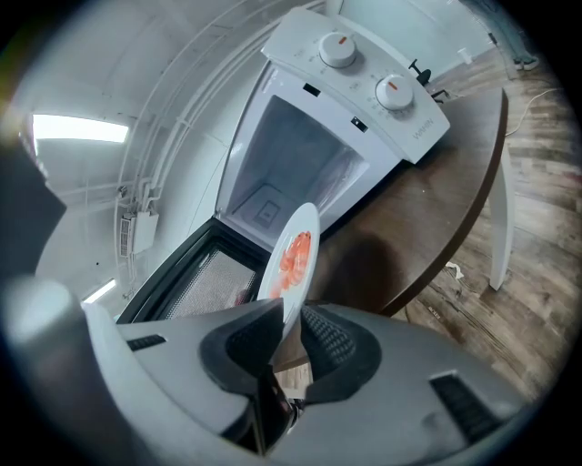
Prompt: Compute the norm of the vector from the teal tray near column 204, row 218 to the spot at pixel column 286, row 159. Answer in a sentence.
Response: I can't find the teal tray in this picture.

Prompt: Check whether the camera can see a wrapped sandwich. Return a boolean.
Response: false

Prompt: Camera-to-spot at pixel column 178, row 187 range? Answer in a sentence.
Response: I'd estimate 203cm.

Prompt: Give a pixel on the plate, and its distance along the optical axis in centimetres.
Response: column 294, row 255, 16cm

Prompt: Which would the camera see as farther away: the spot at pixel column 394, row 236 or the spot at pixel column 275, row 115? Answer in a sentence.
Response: The spot at pixel column 275, row 115, it's more distant.

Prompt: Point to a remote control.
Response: The camera can't see the remote control from here.

